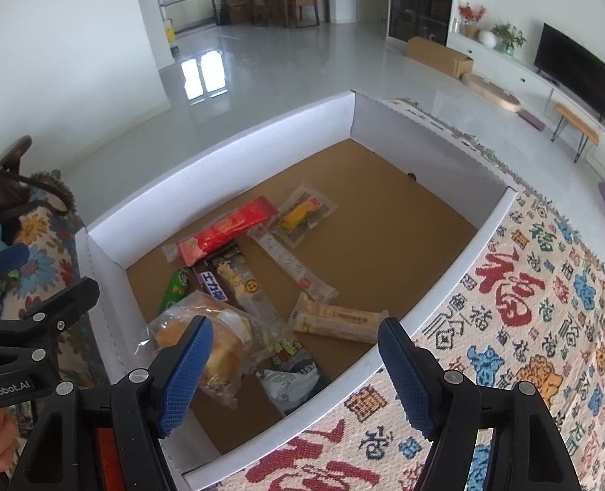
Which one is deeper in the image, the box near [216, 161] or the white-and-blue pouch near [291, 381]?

The box.

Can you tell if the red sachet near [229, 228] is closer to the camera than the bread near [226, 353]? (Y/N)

N.

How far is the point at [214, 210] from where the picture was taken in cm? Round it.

About 41 centimetres.

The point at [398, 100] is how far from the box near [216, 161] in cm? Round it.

About 50 centimetres.

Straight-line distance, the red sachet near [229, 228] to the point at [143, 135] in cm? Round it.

About 170 centimetres.

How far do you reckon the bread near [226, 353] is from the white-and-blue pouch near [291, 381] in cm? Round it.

About 6 centimetres.

